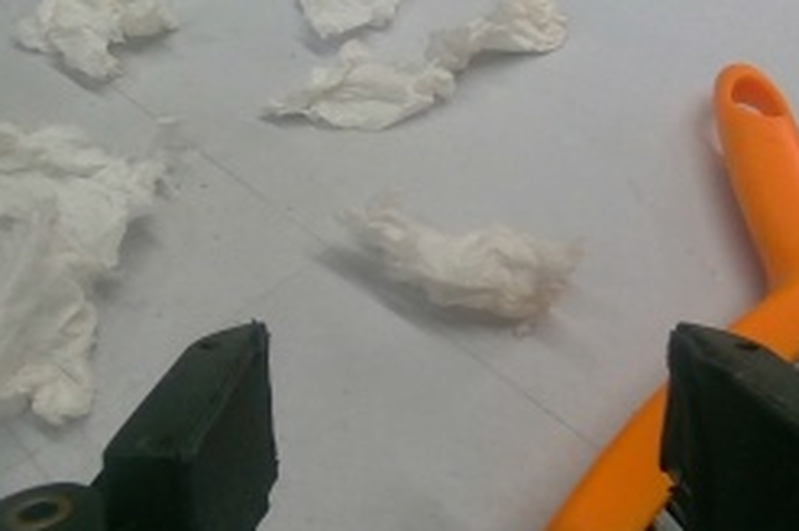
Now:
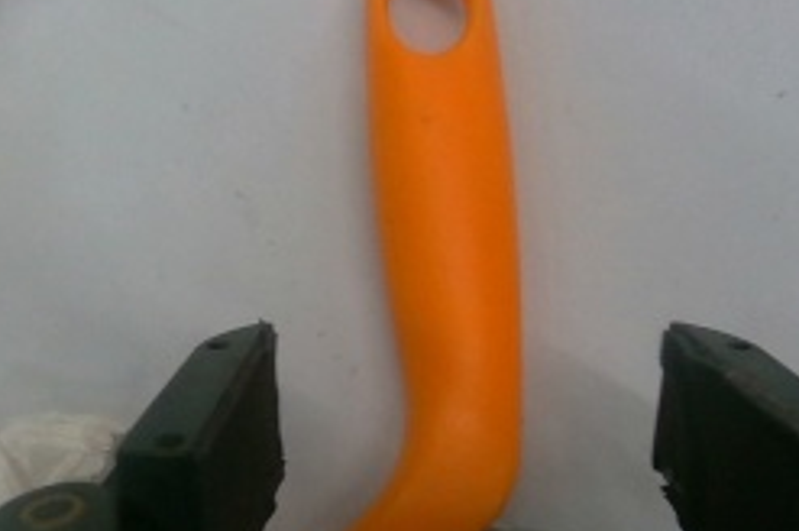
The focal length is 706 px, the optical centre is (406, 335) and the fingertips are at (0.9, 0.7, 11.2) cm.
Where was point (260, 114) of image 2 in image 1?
[640, 152]
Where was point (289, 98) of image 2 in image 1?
[657, 148]
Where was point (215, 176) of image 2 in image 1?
[613, 172]
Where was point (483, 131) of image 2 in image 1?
out of view
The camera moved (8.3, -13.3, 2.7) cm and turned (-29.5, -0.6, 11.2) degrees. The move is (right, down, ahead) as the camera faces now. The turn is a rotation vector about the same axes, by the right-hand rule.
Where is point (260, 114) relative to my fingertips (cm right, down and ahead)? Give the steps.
In image 1: (640, 152)
Lens distortion: small
With the camera's turn undone = (640, 152) rotated by (29.5, 0.6, -11.2) degrees = (637, -417)
Shift in y = -417 - 114 = -531 px
Pixels from centre = -417 - 335 = -752 px
Depth = (focal length * move down - pixels from centre * move ahead) / shift = (706 * (-13.3) - (-752) * 2.7) / (-531) = (-9389.8 - (-2030.4)) / (-531) = -7359.4 / (-531) = 13.9 cm
Right of the camera = (x - centre x) * depth / focal length = (260 - 406) * 13.9 / 706 = -2.9 cm
Down from the camera = (y - centre y) * depth / focal length = (114 - 335) * 13.9 / 706 = -4.4 cm
From the fingertips = (right, down, depth) - fingertips = (-2.9, -4.4, 13.9) - (0.9, 0.7, 11.2) = (-3.8, -5.1, 2.7) cm
Would closing now pinch that exact spot? no
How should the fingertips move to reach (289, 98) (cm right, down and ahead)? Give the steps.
In image 1: (657, 148)
Lens distortion: small
With the camera's turn undone = (657, 148) rotated by (29.5, 0.6, -11.2) degrees = (661, -430)
Shift in y = -430 - 98 = -528 px
Pixels from centre = -430 - 335 = -765 px
Depth = (focal length * move down - pixels from centre * move ahead) / shift = (706 * (-13.3) - (-765) * 2.7) / (-528) = (-9389.8 - (-2065.5)) / (-528) = -7324.3 / (-528) = 13.9 cm
Right of the camera = (x - centre x) * depth / focal length = (289 - 406) * 13.9 / 706 = -2.3 cm
Down from the camera = (y - centre y) * depth / focal length = (98 - 335) * 13.9 / 706 = -4.7 cm
From the fingertips = (right, down, depth) - fingertips = (-2.3, -4.7, 13.9) - (0.9, 0.7, 11.2) = (-3.2, -5.4, 2.7) cm
Would closing now pinch that exact spot? no
